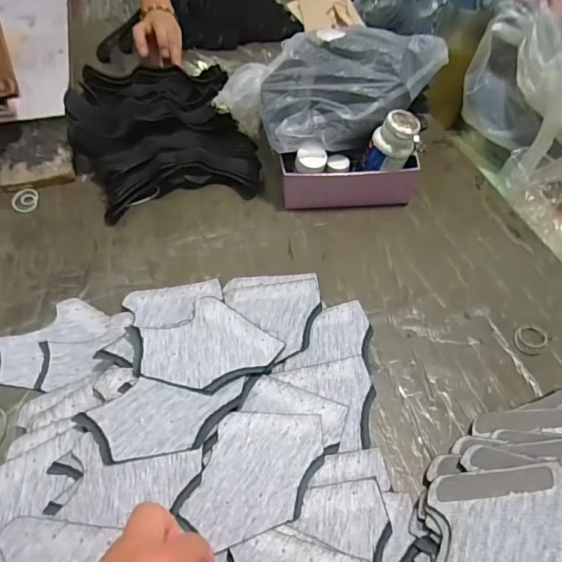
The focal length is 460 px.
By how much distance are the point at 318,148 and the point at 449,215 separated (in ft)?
0.622

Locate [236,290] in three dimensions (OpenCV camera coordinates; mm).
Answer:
(-50, 11, 511)

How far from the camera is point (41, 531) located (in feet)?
1.157

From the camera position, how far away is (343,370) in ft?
1.476

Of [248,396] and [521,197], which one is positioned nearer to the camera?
[248,396]

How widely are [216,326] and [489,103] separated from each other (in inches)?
20.26

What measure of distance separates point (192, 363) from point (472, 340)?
287mm

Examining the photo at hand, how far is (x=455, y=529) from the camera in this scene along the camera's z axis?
347 mm

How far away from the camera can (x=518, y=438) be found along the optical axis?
400 mm

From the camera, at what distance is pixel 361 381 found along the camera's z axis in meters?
0.444

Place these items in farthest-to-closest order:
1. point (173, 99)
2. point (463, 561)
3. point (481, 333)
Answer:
point (173, 99), point (481, 333), point (463, 561)

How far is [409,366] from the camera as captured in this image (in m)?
0.459

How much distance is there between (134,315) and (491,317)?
0.380 meters

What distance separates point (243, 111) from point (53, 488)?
455 millimetres

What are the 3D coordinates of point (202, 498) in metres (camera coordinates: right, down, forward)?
(-0.063, 0.176, 0.371)

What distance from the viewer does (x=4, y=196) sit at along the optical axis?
1.980ft

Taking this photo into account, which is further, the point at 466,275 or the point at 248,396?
the point at 466,275

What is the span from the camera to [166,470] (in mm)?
381

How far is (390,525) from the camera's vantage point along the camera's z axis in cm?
36.6

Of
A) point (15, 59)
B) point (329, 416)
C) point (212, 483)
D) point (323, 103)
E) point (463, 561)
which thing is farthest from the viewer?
point (15, 59)

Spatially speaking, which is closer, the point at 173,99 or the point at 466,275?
the point at 466,275

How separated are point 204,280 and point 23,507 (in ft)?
0.885

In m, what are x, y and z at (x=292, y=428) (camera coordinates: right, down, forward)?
(0.010, 0.132, 0.412)
